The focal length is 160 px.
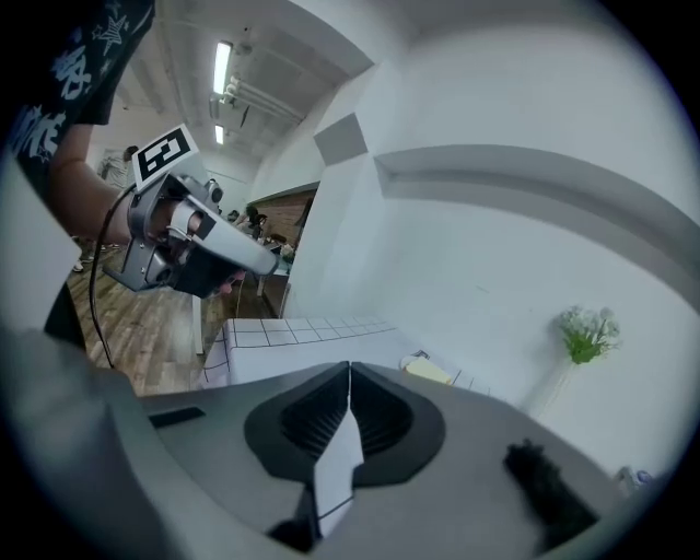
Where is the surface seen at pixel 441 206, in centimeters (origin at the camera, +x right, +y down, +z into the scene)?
(34.7, -27.6, 55.6)

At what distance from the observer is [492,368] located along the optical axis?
1.259 ft

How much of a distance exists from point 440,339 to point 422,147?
690 millimetres

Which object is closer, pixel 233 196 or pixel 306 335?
pixel 306 335

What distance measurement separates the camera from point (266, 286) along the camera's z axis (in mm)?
1963

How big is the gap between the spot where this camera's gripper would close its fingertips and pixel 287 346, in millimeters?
302

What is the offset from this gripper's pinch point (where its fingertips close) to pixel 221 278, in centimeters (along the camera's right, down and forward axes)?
(-9.7, -5.3, 0.6)

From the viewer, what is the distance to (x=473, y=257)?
0.47 m

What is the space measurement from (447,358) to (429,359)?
0.08 metres

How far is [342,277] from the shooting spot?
2.614 ft

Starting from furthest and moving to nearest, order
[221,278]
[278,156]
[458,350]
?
1. [278,156]
2. [458,350]
3. [221,278]

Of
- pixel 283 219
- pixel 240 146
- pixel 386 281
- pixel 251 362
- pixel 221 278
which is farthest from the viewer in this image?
pixel 240 146

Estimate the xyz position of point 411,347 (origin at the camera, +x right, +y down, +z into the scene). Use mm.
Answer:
(215, 245, 536)

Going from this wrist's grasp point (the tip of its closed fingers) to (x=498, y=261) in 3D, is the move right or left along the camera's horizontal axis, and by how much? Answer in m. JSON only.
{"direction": "right", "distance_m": 0.466}

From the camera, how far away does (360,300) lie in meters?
0.82

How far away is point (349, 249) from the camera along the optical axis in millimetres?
758

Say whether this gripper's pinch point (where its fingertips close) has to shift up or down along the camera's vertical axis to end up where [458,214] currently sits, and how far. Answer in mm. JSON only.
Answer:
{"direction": "up", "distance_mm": 279}

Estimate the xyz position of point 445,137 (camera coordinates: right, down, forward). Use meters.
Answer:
(0.315, -0.468, 0.402)

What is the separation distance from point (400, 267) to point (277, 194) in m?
1.87

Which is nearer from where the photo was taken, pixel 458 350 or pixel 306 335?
pixel 306 335

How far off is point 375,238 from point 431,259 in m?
0.30

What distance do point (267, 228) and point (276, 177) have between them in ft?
2.35

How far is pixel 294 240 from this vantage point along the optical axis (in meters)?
1.39

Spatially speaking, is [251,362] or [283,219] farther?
[283,219]

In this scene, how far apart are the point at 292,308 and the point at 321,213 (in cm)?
55.8

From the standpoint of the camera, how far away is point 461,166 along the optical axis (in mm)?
469

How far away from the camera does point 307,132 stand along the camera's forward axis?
4.766 feet
